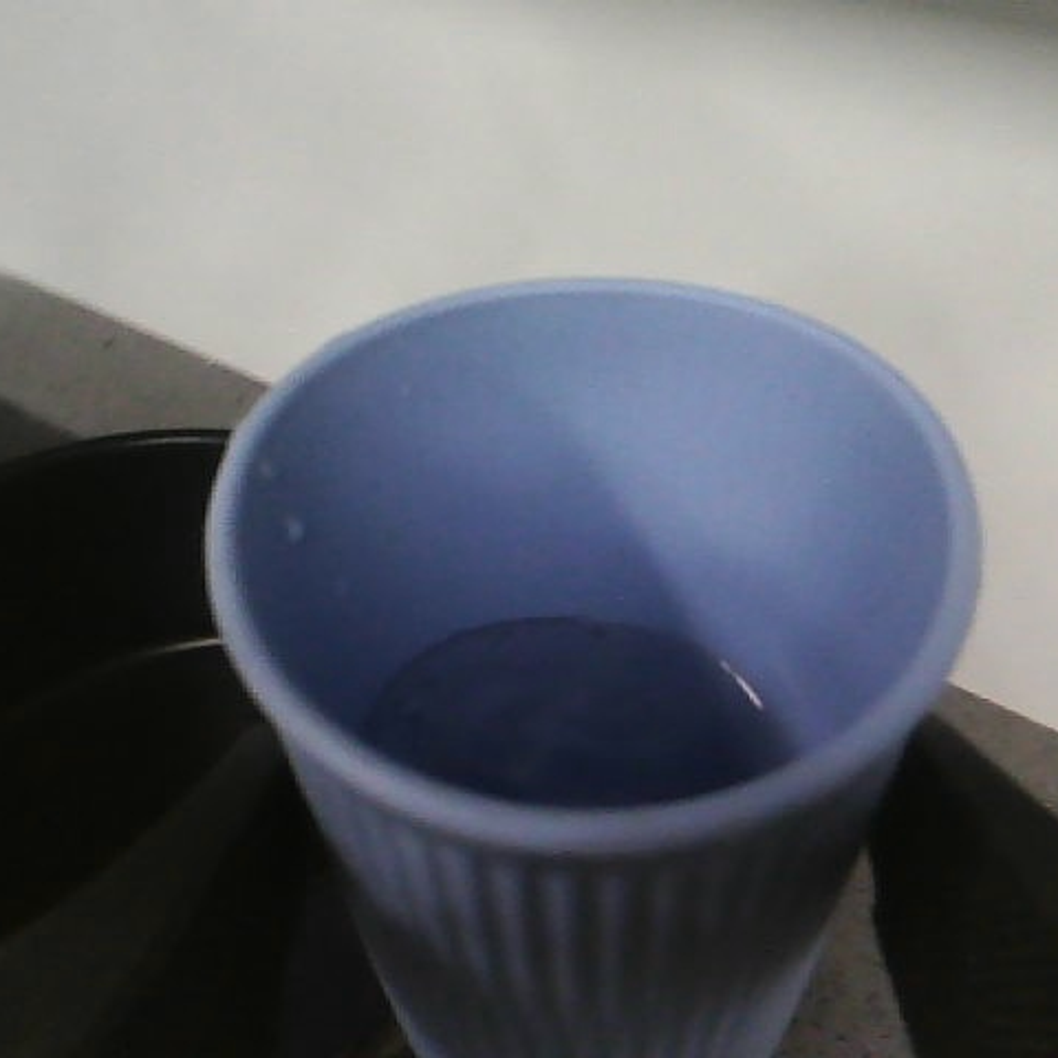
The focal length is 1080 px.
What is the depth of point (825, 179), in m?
0.398
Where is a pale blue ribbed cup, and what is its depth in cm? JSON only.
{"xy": [589, 552], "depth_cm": 16.8}
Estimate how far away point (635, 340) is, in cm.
15.0
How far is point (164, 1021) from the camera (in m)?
0.073
